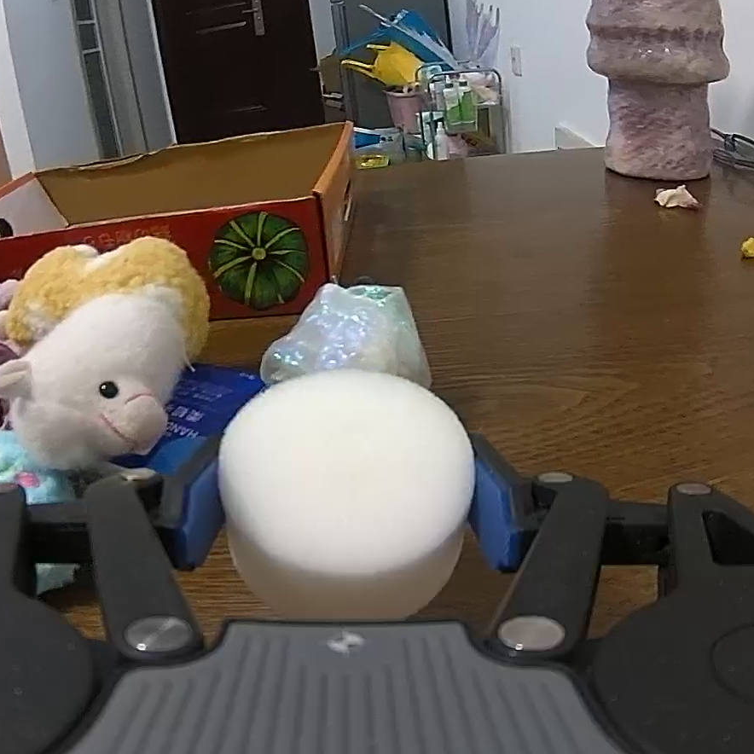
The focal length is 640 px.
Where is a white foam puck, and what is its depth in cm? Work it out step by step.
Location: (344, 492)
Opposite edges: (220, 494), (473, 494)
Size in pixels = 473 - 220 = 253 px
Actual size ≈ 4.8 cm
Distance = focal length × actual size / size in pixels = 640 × 4.8 / 253 = 12.1 cm
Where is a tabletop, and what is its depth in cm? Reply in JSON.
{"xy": [729, 382], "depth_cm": 25.4}
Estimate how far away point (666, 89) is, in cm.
48.5
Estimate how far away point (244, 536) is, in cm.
11.1
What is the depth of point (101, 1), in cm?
349.8
